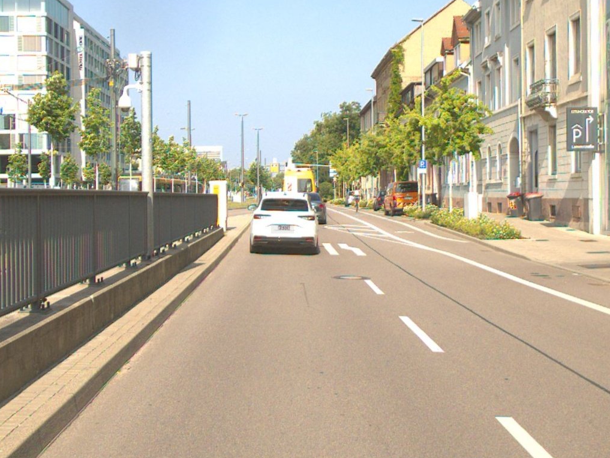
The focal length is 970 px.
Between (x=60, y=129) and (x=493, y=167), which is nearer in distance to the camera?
(x=60, y=129)

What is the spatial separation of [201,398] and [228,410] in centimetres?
46

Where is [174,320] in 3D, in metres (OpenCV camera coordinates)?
(-1.61, 1.07, 12.05)

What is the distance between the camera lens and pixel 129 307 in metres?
11.7

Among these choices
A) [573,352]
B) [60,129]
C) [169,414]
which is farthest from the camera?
[60,129]

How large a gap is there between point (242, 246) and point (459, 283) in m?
11.5

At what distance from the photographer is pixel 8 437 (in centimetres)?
567

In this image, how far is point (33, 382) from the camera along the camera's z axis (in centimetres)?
713

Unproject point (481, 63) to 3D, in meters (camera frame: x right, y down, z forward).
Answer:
(9.82, -8.74, 53.62)

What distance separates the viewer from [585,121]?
34.5m

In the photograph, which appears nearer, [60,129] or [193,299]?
[193,299]

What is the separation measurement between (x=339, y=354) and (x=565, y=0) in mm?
31911

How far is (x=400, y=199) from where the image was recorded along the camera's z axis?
189 ft

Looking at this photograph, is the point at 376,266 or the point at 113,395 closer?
the point at 113,395

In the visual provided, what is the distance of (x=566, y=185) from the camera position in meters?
38.7

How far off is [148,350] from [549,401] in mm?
4103

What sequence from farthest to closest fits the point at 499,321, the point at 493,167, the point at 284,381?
the point at 493,167, the point at 499,321, the point at 284,381

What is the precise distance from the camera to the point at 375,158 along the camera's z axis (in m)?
78.0

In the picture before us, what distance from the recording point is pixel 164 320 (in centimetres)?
1164

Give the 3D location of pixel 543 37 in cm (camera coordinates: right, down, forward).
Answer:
(1028, -786, 4144)

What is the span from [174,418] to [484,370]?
3217 mm

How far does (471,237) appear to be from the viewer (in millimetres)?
34463

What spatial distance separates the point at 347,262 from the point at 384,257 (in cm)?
226
